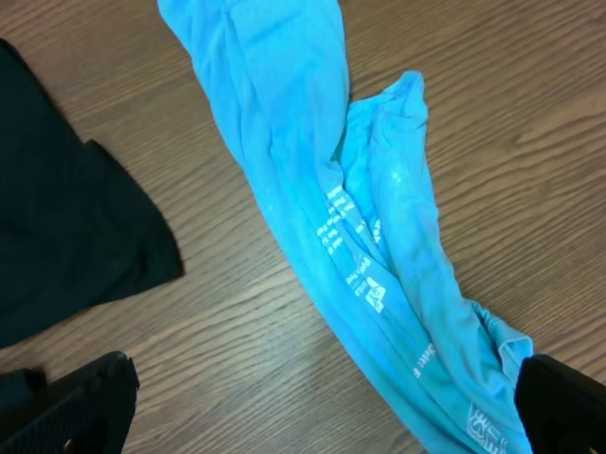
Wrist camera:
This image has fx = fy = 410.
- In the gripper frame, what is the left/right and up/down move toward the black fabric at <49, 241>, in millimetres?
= 249 left and 93 down
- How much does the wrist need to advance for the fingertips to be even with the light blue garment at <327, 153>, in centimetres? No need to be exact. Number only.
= 27
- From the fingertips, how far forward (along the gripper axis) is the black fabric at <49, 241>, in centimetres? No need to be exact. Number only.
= 25
